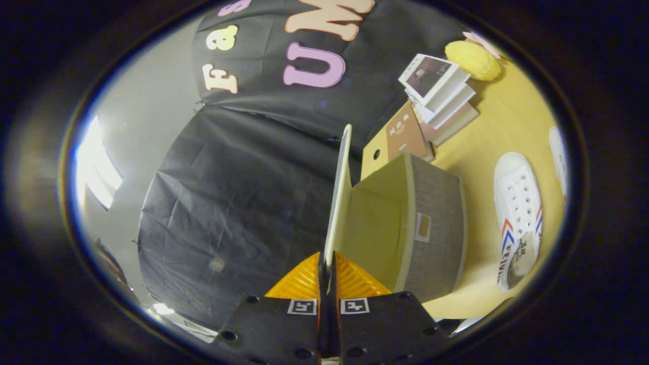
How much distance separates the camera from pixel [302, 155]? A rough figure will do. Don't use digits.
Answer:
forty inches
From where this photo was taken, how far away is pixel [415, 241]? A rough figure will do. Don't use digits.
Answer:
seven inches
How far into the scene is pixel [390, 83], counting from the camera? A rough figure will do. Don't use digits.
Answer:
twenty-five inches
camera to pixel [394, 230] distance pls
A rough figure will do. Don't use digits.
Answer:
fifteen inches
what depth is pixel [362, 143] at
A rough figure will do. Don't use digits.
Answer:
forty-two inches
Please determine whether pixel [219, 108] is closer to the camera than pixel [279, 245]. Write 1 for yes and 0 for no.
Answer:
0
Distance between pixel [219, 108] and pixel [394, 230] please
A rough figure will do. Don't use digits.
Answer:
fifty-seven inches
